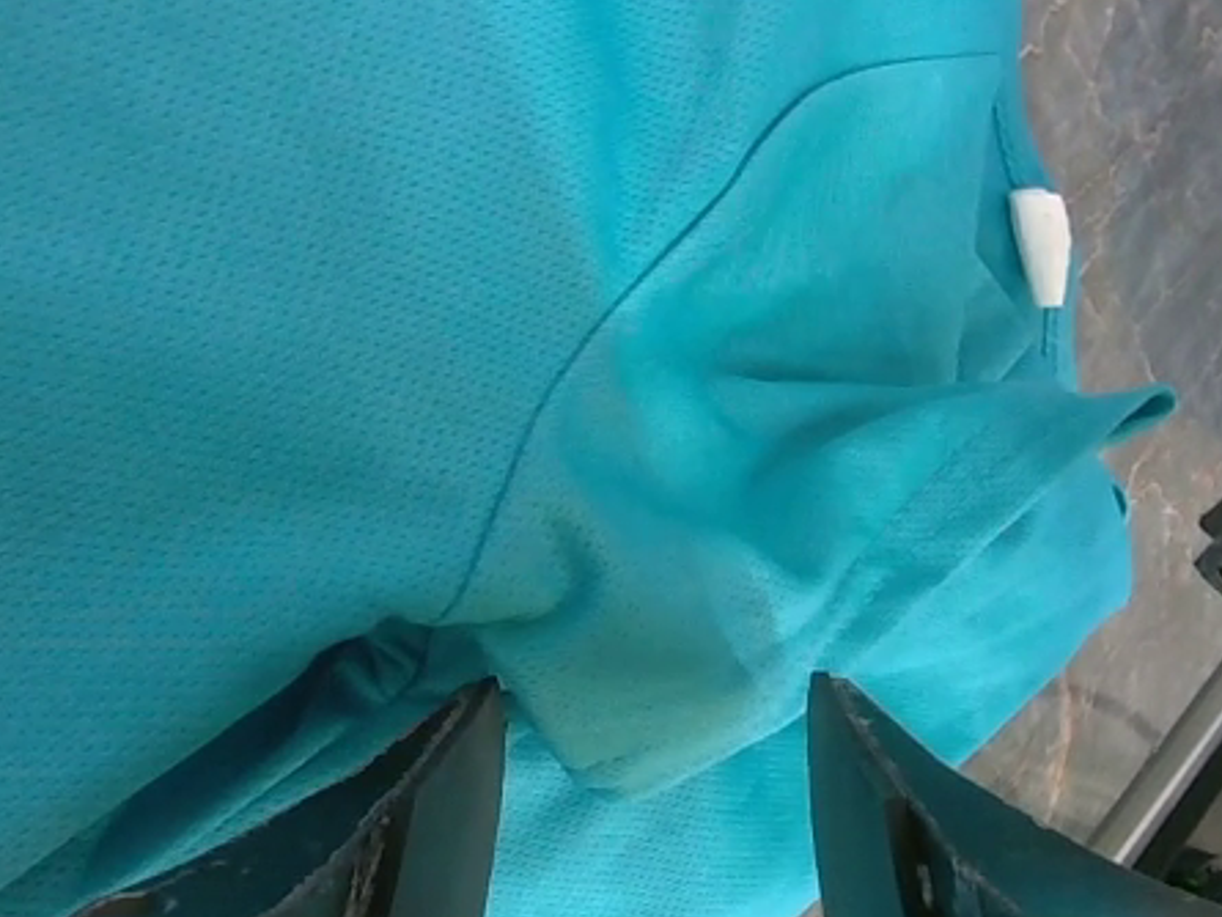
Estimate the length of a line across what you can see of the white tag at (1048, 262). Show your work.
Actual span ≈ 2.7 cm
Edge pixels: (1033, 187), (1057, 305)
Apparent span = sqrt((1057 - 1033)^2 + (305 - 187)^2) = 120 px
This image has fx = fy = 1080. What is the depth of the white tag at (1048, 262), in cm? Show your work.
Depth = focal length * actual span / apparent span = 1080 * 2.7 / 120 = 24.3 cm
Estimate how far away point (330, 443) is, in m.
0.131
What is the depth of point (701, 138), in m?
0.158
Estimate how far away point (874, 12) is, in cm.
18.5
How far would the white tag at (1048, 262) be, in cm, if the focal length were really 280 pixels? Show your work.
Depth = focal length * actual span / apparent span = 280 * 2.7 / 120 = 6.3 cm
